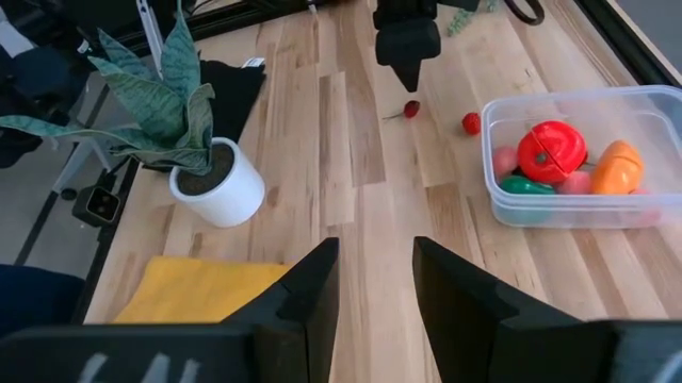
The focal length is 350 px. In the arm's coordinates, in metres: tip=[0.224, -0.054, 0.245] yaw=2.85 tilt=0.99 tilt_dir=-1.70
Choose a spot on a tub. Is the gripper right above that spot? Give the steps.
Tub: pixel (581, 160)
Spot straight below the gripper: (426, 369)
Error right in the image ≈ 0.169 m
Error up in the image ≈ 0.165 m
Image right, in the arm's axes = (cos(yaw), sin(yaw)) = (cos(2.85), sin(2.85)) = (-0.958, 0.287)
Image up, in the arm's axes = (-sin(yaw), cos(yaw)) = (-0.287, -0.958)
Move = error right × image right + error up × image up = 0.169 × (-0.958, 0.287) + 0.165 × (-0.287, -0.958) = (-0.209, -0.110) m
Target = tip + move = (0.224, -0.054) + (-0.209, -0.110) = (0.015, -0.164) m
Length of the move = √((-0.209)² + (-0.110)²) = 0.236 m
Lined up (within 0.02 m)? 0.236 ≥ 0.02, so no
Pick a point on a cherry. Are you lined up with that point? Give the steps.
Cherry: pixel (411, 109)
Spot straight below the gripper: (426, 369)
Error right in the image ≈ 0.021 m (as if seen from straight overhead; perspective puts the point's pixel left of the landing spot)
Error up in the image ≈ 0.317 m
Image right, in the arm's axes = (cos(yaw), sin(yaw)) = (cos(2.85), sin(2.85)) = (-0.958, 0.287)
Image up, in the arm's axes = (-sin(yaw), cos(yaw)) = (-0.287, -0.958)
Move = error right × image right + error up × image up = 0.021 × (-0.958, 0.287) + 0.317 × (-0.287, -0.958) = (-0.111, -0.298) m
Target = tip + move = (0.224, -0.054) + (-0.111, -0.298) = (0.113, -0.352) m
Length of the move = √((-0.111)² + (-0.298)²) = 0.318 m
Lined up (within 0.02 m)? 0.318 ≥ 0.02, so no
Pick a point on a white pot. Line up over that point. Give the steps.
White pot: pixel (218, 186)
Spot straight below the gripper: (426, 369)
Error right in the image ≈ -0.208 m
Error up in the image ≈ 0.185 m
Image right, in the arm's axes = (cos(yaw), sin(yaw)) = (cos(2.85), sin(2.85)) = (-0.958, 0.287)
Image up, in the arm's axes = (-sin(yaw), cos(yaw)) = (-0.287, -0.958)
Move = error right × image right + error up × image up = -0.208 × (-0.958, 0.287) + 0.185 × (-0.287, -0.958) = (0.146, -0.237) m
Target = tip + move = (0.224, -0.054) + (0.146, -0.237) = (0.370, -0.291) m
Length of the move = √(0.146² + (-0.237)²) = 0.278 m
Lined up before moving (within 0.02 m)? 0.278 ≥ 0.02, so no
